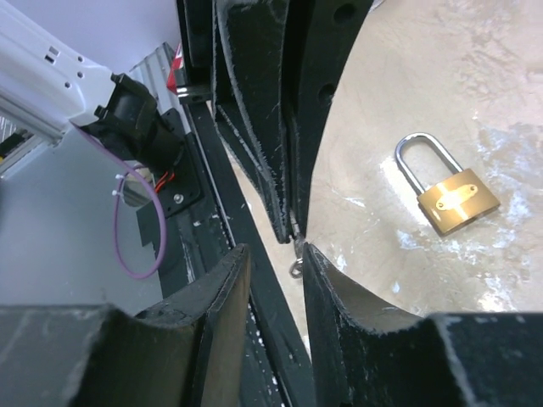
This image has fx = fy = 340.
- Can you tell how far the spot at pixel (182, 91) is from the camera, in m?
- 0.173 metres
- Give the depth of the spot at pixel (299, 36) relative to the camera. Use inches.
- 4.6 inches
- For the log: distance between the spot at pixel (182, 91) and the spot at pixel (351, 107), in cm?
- 29.4 centimetres
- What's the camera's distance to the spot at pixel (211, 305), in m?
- 0.078 metres
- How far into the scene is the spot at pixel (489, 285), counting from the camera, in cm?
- 28.8 centimetres
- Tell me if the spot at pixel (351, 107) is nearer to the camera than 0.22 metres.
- Nope
